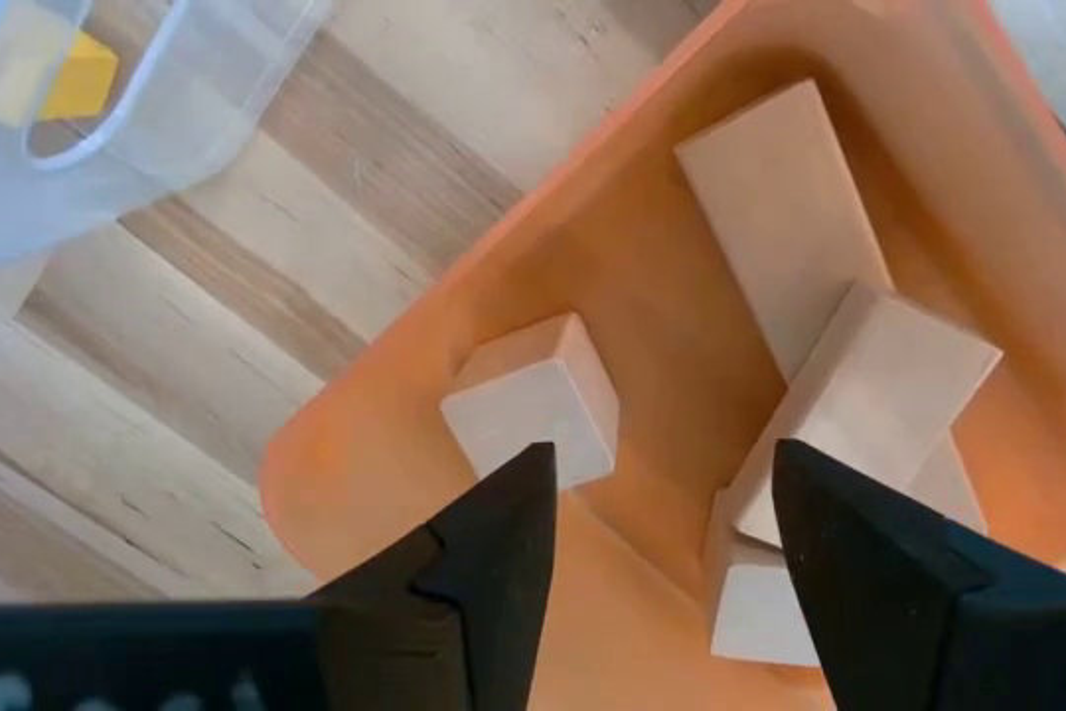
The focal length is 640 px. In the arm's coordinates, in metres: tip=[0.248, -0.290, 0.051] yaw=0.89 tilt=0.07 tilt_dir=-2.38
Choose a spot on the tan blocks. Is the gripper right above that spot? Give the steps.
Tan blocks: pixel (806, 378)
Where the gripper would land: (670, 351)
Offset right in the image ~ 0.029 m
Offset up in the image ~ 0.003 m
Image right, in the arm's axes = (cos(yaw), sin(yaw)) = (cos(0.89), sin(0.89)) = (0.629, 0.777)
Image up, in the arm's axes = (-sin(yaw), cos(yaw)) = (-0.777, 0.629)
Move = offset right * image right + offset up * image up = 0.029 * (0.629, 0.777) + 0.003 * (-0.777, 0.629) = (0.016, 0.024) m
Goal = tip + move = (0.248, -0.290) + (0.016, 0.024) = (0.264, -0.266) m
Distance to move = sqrt(0.016**2 + 0.024**2) = 0.029 m
Lined up (within 0.02 m)? 0.029 >= 0.02, so no
